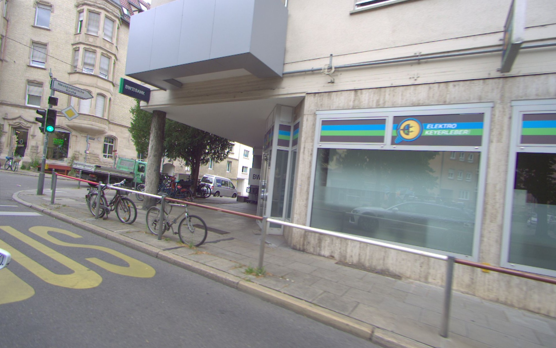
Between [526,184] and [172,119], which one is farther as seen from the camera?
[172,119]

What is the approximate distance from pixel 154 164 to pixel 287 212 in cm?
525

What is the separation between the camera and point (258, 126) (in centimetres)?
1078

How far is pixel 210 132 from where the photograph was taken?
13015 mm

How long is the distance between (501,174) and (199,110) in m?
7.94

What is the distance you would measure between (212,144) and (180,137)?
2.00 m

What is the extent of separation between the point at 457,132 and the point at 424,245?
2.05 m

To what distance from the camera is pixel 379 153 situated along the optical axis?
20.4 ft

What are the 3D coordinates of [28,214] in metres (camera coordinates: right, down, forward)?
(-6.44, 0.81, 7.35)

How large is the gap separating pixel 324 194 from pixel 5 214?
7.73 m

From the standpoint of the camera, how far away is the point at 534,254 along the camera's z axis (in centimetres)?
455

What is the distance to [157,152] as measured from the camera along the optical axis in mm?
9900

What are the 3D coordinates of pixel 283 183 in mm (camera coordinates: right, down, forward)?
(99, 41, 7694)

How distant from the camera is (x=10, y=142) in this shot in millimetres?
24275

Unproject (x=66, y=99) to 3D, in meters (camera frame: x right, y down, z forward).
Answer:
(-18.90, -7.00, 25.41)

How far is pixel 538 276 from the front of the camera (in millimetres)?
4416

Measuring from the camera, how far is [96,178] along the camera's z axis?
55.7ft

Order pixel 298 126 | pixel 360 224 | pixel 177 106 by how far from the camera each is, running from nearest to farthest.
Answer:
1. pixel 360 224
2. pixel 298 126
3. pixel 177 106

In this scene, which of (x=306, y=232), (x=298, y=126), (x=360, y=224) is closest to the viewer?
(x=360, y=224)

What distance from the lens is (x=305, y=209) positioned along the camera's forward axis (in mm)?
6510

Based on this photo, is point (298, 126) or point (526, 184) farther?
point (526, 184)

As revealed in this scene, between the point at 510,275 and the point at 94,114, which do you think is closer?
the point at 510,275

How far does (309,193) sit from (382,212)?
1605mm
